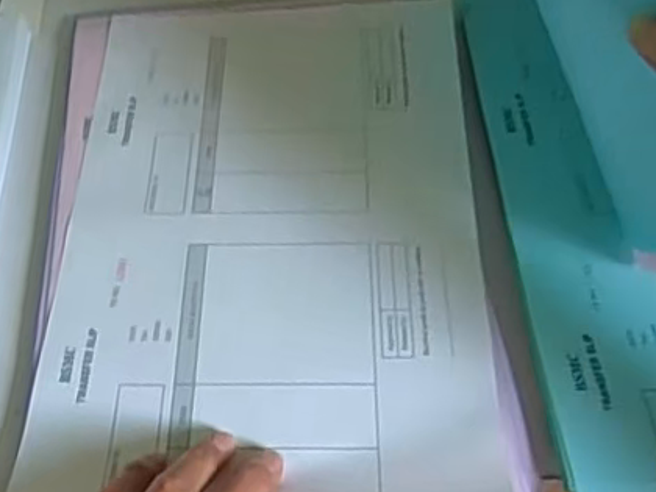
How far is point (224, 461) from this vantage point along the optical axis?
1.209 ft

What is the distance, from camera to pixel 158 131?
1.668 ft

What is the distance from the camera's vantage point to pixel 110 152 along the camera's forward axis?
1.632 ft

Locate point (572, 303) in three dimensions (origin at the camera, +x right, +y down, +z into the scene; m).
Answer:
(0.118, 0.028, 0.433)

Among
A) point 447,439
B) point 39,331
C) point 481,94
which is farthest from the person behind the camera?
point 481,94

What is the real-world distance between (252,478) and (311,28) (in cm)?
31.4

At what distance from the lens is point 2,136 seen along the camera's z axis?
51.0cm

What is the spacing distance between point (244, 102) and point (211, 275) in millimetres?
129

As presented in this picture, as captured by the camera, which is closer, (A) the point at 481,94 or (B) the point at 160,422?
(B) the point at 160,422

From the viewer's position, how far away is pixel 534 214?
470 mm

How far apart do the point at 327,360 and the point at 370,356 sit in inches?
0.81

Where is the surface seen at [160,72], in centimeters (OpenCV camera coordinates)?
(-10.3, -10.6, 53.8)

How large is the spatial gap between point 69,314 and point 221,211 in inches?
3.85

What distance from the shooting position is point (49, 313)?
1.410 ft

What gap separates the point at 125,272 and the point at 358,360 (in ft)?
0.42

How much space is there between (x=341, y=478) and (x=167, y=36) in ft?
1.04

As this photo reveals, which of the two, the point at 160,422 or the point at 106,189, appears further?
the point at 106,189

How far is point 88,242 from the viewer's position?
45.5cm

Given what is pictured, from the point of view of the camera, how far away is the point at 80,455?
0.38 meters

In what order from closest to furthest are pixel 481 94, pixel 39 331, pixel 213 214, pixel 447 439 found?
pixel 447 439 < pixel 39 331 < pixel 213 214 < pixel 481 94

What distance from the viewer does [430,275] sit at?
0.44 meters

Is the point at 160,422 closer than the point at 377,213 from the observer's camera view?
Yes

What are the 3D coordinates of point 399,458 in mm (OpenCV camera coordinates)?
(31, 92, 378)
